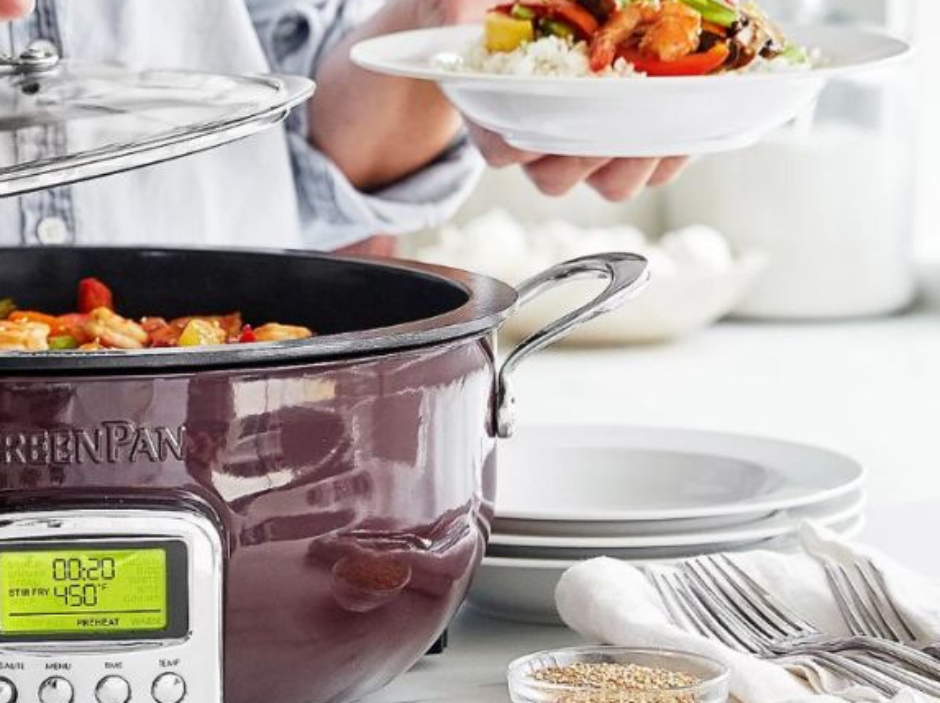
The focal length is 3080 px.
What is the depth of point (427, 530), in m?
1.112
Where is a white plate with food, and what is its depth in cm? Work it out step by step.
Location: (629, 68)
Edge pixels: (356, 63), (906, 53)
Apparent size = √((906 - 356)² + (63 - 53)²) = 550 px
True size ≈ 23.1 cm
Distance from the camera = focal length · true size / apparent size = 3080 · 23.1 / 550 = 129.4 cm
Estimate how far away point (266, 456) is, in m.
1.067
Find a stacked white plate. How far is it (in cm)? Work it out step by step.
Location: (650, 503)
Edge pixels: (492, 530), (862, 469)
Apparent size = √((862 - 492)² + (530 - 469)²) = 375 px
True size ≈ 16.0 cm
Distance from the camera = focal length · true size / apparent size = 3080 · 16.0 / 375 = 131.4 cm
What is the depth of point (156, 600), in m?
1.066
